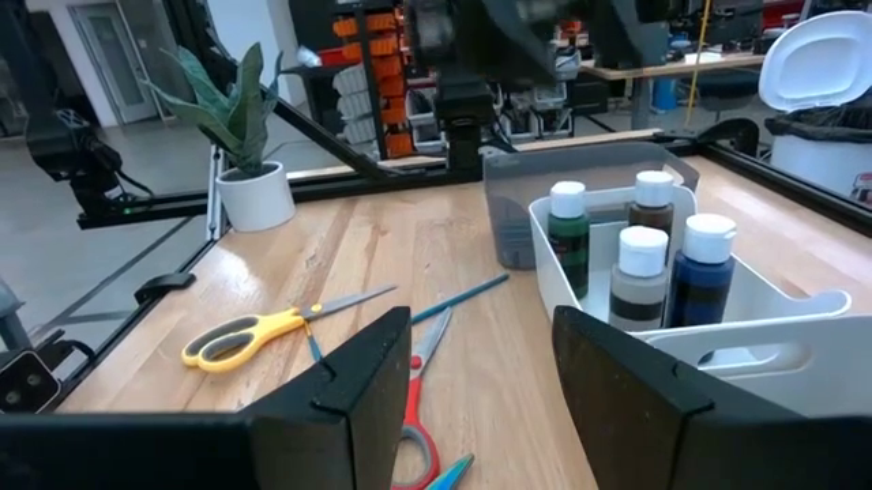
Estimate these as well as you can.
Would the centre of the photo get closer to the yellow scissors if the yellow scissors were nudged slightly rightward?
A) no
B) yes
B)
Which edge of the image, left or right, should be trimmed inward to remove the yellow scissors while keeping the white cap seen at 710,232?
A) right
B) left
B)
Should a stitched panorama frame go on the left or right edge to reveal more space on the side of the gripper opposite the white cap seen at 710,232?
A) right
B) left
B)
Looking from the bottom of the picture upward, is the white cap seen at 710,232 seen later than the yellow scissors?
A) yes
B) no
A)
